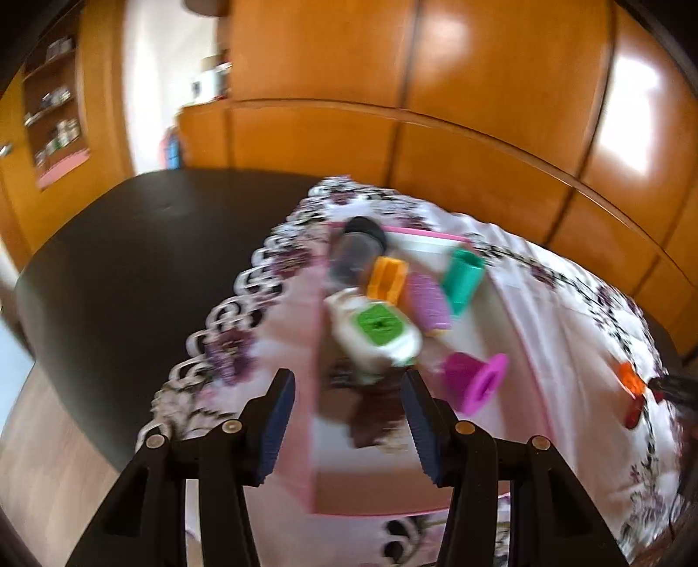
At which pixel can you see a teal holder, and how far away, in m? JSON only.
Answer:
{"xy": [462, 279], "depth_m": 0.249}

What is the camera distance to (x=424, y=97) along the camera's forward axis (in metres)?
0.358

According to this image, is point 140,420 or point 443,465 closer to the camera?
point 443,465

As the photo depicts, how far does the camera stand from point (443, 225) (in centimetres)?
40.2

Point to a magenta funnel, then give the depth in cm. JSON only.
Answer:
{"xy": [477, 384], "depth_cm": 16.8}

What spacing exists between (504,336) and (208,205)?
0.481 m

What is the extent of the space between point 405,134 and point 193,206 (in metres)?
0.410

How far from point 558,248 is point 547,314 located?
30.3cm

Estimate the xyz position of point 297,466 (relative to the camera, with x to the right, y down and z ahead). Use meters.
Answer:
(-0.034, 0.111, 0.159)

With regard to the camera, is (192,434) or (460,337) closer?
(192,434)

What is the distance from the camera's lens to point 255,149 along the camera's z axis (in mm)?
513

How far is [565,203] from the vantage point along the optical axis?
39.1 cm

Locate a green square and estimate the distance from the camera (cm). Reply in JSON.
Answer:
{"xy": [375, 331], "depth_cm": 19.1}

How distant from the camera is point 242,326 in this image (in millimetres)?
236

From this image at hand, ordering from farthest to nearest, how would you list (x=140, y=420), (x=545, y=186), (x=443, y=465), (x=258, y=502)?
1. (x=545, y=186)
2. (x=140, y=420)
3. (x=258, y=502)
4. (x=443, y=465)

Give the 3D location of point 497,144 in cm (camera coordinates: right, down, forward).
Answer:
(28.0, -29.8, 37.5)

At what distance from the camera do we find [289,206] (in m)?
0.398

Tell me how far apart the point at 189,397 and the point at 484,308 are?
304 millimetres

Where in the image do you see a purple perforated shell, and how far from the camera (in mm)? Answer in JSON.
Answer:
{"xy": [429, 305], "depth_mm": 237}

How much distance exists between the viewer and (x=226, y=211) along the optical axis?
0.386 meters

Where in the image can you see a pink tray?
(314, 392)

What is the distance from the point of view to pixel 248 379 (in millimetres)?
200

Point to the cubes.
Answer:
(630, 379)
